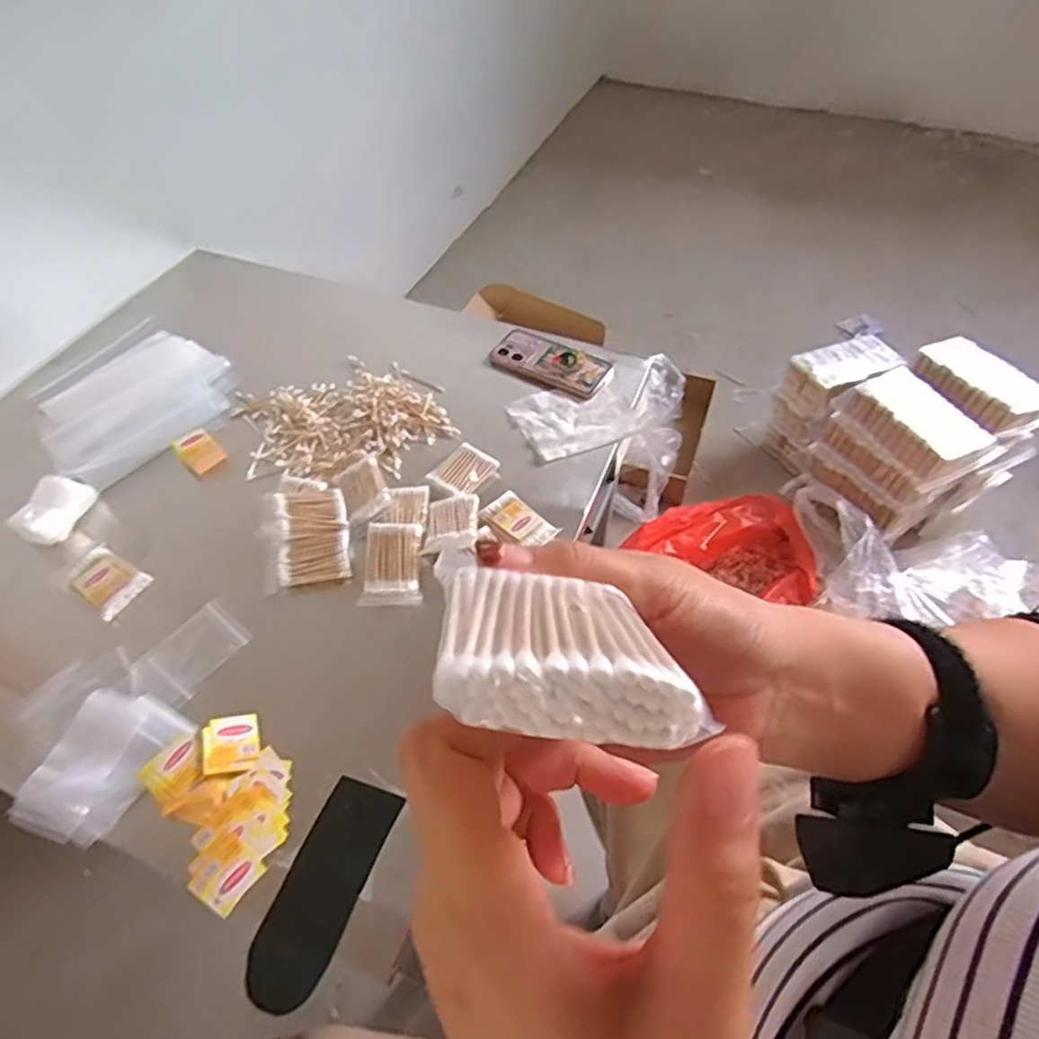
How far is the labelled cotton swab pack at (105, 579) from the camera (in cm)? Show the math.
Edge pixels: (84, 555), (132, 602)
True size ≈ 7.1 cm
Size in pixels = sqrt((132 - 84)^2 + (602 - 555)^2) = 67 px
Focal length ≈ 670 px
Distance from the camera = focal length * true size / size in pixels = 670 * 7.1 / 67 = 71.0 cm
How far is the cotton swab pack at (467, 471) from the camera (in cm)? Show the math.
Edge pixels: (442, 491), (485, 453)
True size ≈ 6.9 cm
Size in pixels = sqrt((485 - 442)^2 + (491 - 453)^2) = 57 px
Distance from the camera = focal length * true size / size in pixels = 670 * 6.9 / 57 = 81.1 cm
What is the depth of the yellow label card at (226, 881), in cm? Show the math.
Edge pixels: (246, 846), (199, 901)
True size ≈ 6.0 cm
Size in pixels = sqrt((246 - 199)^2 + (901 - 846)^2) = 72 px
Distance from the camera = focal length * true size / size in pixels = 670 * 6.0 / 72 = 55.8 cm
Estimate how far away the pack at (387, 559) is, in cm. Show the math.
Edge pixels: (391, 523), (391, 605)
True size ≈ 8.9 cm
Size in pixels = 605 - 523 = 82 px
Distance from the camera = focal length * true size / size in pixels = 670 * 8.9 / 82 = 72.7 cm
